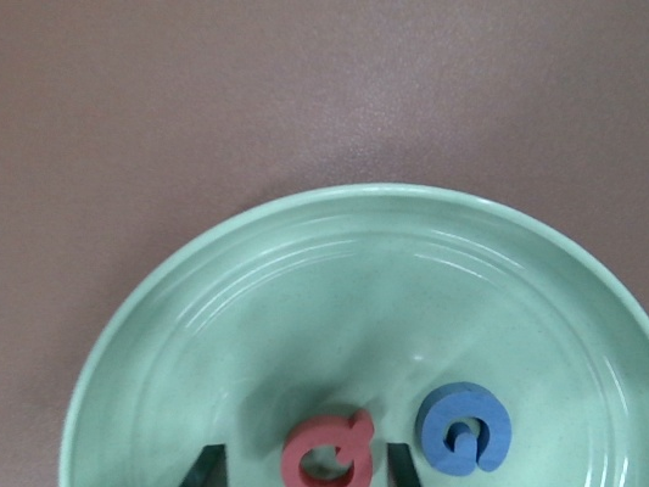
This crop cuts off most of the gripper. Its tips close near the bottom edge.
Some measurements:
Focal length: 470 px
* **alignment offset from the gripper's centerline to the blue letter near (463, 429) (cm):** 5 to the right and 1 up
* **finger-to-red letter near (326, 459) gap (cm):** 1
